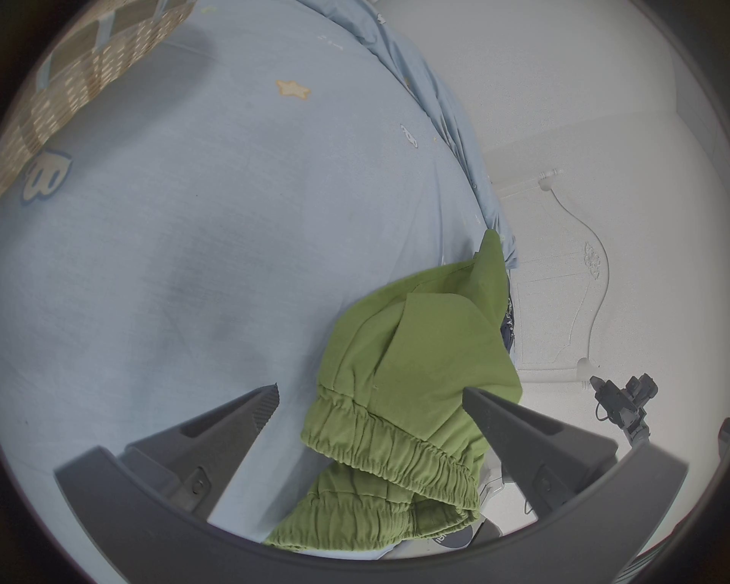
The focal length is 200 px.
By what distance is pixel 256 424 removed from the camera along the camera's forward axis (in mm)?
66

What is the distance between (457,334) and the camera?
12.6 centimetres

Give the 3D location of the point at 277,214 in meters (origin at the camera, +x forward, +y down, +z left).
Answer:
(0.110, -0.048, 0.054)

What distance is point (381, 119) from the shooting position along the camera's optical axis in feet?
0.744

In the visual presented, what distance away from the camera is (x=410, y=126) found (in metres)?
0.305

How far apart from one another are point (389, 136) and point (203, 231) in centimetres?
27.3

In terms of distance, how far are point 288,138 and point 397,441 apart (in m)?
0.213

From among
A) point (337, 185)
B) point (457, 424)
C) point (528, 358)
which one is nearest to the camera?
point (457, 424)

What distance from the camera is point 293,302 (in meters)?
0.112

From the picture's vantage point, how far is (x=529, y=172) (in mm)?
1098

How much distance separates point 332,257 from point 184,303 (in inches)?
3.68

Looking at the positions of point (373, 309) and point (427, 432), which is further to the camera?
point (373, 309)

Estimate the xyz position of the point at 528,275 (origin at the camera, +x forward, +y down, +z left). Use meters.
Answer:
(1.019, -0.112, -1.028)

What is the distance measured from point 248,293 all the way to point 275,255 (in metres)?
0.027

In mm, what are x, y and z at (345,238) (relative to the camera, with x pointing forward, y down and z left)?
(149, -42, 15)

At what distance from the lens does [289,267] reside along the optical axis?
0.113 m

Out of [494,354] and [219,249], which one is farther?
[494,354]

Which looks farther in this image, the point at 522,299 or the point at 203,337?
the point at 522,299

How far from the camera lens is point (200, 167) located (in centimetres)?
7.7

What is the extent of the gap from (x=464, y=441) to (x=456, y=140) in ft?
2.398

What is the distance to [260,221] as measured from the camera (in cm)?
10.2

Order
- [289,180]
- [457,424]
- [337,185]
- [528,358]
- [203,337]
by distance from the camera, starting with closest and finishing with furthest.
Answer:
1. [203,337]
2. [457,424]
3. [289,180]
4. [337,185]
5. [528,358]

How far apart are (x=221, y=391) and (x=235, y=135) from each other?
0.151m
